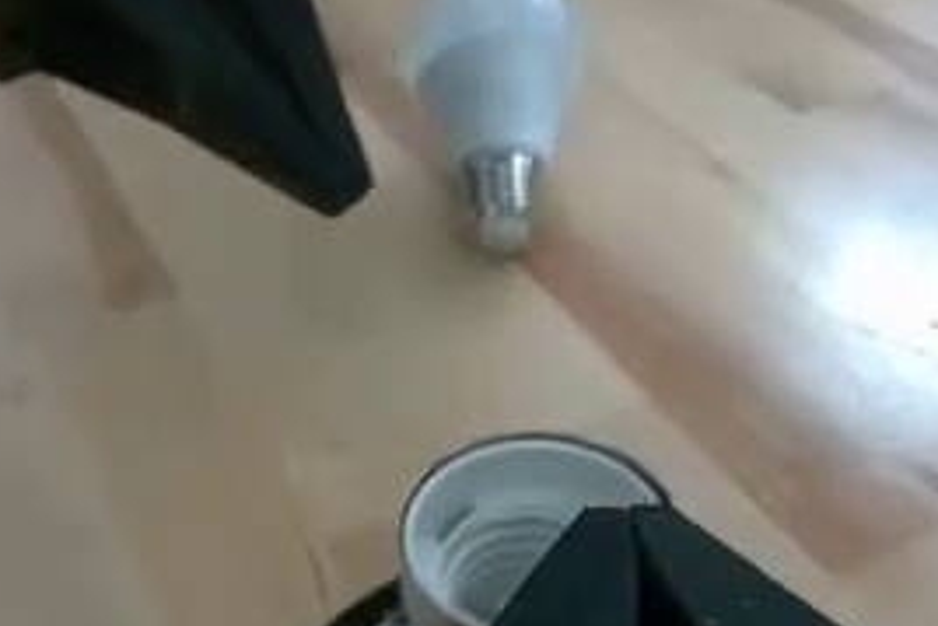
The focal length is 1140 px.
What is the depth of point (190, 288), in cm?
32.8
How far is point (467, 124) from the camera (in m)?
0.345
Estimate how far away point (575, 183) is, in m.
0.377
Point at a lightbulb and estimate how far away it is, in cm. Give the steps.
Location: (495, 50)
Edges: (400, 72), (560, 123)
Apparent span = sqrt((560 - 400)^2 + (123 - 72)^2) = 168 px
True span ≈ 5.5 cm
Distance from the camera = focal length * true span / apparent span = 1140 * 5.5 / 168 = 37.3 cm
